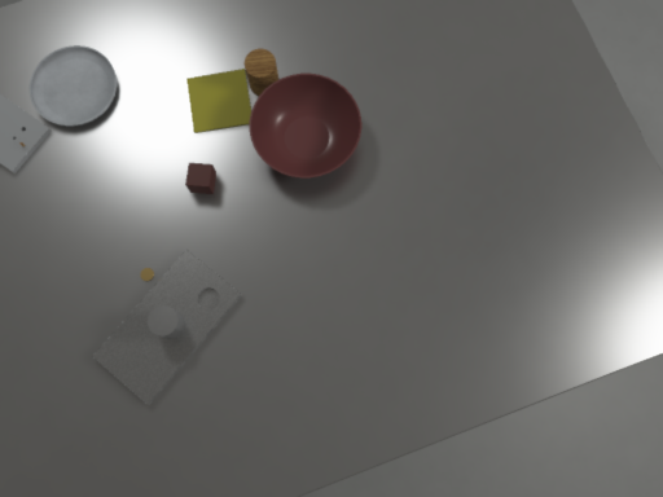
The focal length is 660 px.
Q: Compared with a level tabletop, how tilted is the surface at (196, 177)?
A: 1 deg
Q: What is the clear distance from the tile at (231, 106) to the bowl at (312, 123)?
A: 2.8 cm
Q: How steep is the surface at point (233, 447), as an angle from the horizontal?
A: 0 deg
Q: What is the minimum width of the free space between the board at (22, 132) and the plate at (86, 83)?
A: 0.9 cm
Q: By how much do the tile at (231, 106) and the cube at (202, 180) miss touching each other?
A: 6.3 cm
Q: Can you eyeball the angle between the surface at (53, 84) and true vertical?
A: 90 deg
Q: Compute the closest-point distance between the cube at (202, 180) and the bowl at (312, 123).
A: 7.1 cm
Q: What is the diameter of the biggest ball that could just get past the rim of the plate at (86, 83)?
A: 13.6 cm
